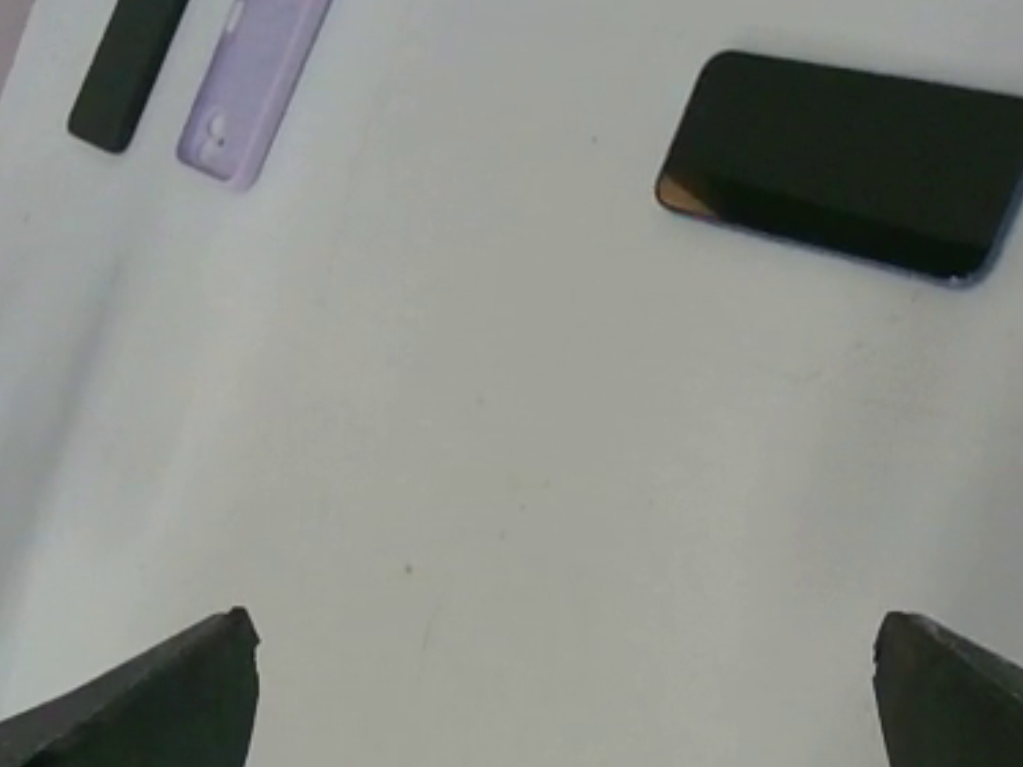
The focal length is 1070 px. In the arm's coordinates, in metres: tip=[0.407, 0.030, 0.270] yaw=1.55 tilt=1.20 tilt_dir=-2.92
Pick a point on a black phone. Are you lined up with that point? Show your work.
Black phone: at (885, 170)
Going straight down, the gripper lands at: (982, 711)
Offset right in the picture: about -0.012 m
Offset up in the picture: about 0.199 m
Picture right, in the arm's axes = (cos(yaw), sin(yaw)) = (cos(1.55), sin(1.55)) = (0.021, 1.000)
Picture up, in the arm's axes = (-sin(yaw), cos(yaw)) = (-1.000, 0.021)
Move = offset right * picture right + offset up * picture up = -0.012 * (0.021, 1.000) + 0.199 * (-1.000, 0.021) = (-0.199, -0.008) m
New position = tip + move = (0.407, 0.030) + (-0.199, -0.008) = (0.208, 0.022) m
Length of the move = sqrt((-0.199)^2 + (-0.008)^2) = 0.199 m
Lined up (within 0.02 m)? 0.199 >= 0.02, so no
